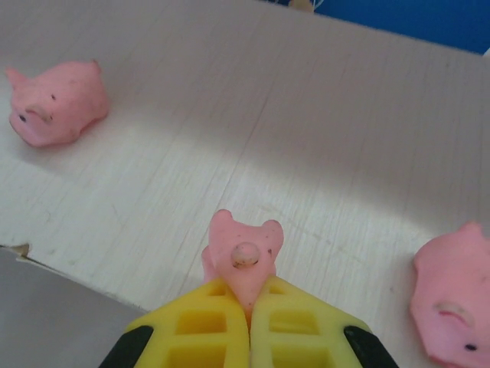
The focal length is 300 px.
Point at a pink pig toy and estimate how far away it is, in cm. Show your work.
Position in the image: (55, 103)
Edge pixels: (54, 67), (62, 142)
Apparent span = √((62 - 54)² + (142 - 67)²) = 75 px
Real span ≈ 3.5 cm
Depth = focal length × real span / apparent span = 300 × 3.5 / 75 = 14.0 cm
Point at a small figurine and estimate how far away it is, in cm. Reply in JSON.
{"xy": [240, 253], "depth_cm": 7.5}
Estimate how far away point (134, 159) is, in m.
0.147
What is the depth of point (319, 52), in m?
0.179
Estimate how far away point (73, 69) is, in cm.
14.0
